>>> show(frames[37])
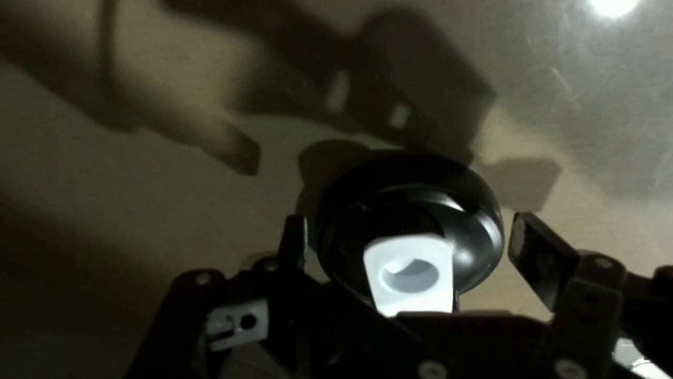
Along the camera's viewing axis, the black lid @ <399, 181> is 164 millimeters out.
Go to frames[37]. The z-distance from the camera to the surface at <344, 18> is 139 millimeters.
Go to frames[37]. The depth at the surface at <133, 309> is 286 millimeters.
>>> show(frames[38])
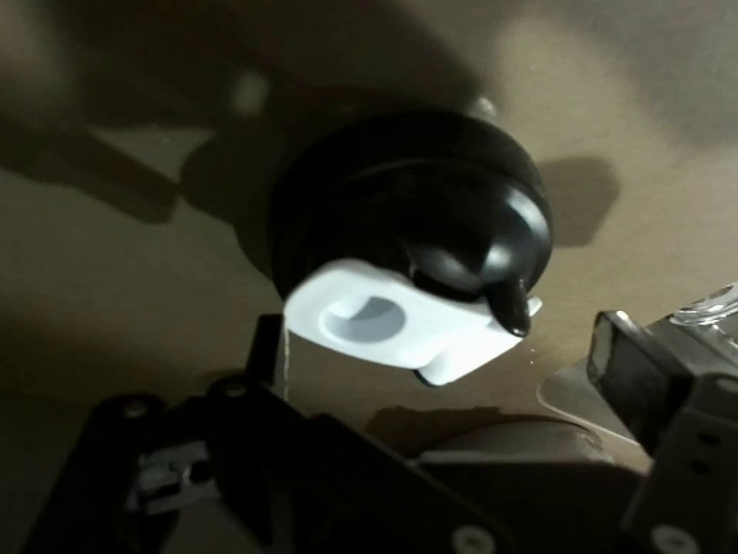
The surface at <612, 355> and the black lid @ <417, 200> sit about 66 millimeters from each other.
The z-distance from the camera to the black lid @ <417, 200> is 155 millimeters.
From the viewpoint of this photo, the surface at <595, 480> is 95 millimeters away.
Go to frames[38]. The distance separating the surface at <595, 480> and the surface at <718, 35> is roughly 127 millimeters.
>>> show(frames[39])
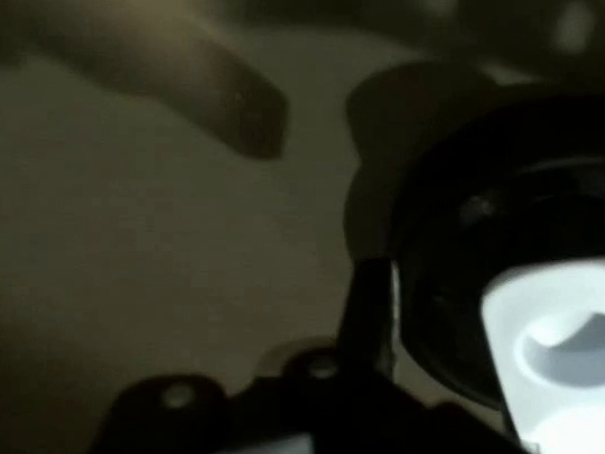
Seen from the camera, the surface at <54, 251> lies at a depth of 236 millimeters.
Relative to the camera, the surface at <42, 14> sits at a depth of 182 millimeters.
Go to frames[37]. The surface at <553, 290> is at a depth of 131 millimeters.
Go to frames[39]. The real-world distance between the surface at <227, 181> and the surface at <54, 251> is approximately 58 millimeters.
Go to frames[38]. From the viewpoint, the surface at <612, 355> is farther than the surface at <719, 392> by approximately 34 millimeters.
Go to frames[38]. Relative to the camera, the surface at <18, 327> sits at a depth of 230 millimeters.
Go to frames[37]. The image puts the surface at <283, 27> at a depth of 143 millimeters.
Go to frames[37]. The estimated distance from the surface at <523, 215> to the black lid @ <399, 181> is 51 millimeters.
